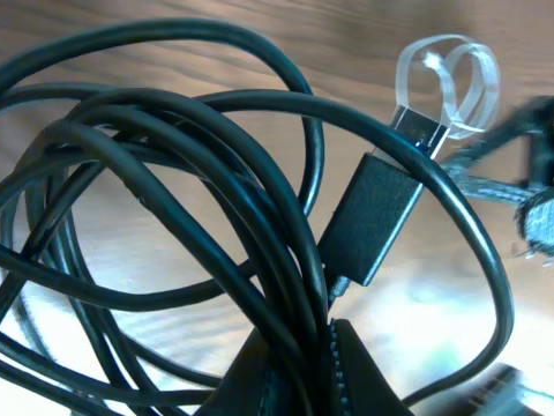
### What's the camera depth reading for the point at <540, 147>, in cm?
21.0 centimeters

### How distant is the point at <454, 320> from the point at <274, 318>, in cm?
45.9 centimeters

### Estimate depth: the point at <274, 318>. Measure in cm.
7.5 centimeters

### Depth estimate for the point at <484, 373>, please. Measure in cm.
49.9 centimeters

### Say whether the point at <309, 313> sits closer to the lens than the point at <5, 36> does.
Yes

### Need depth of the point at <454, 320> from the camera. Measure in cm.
45.6 centimeters

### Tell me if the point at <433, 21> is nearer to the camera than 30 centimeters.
No

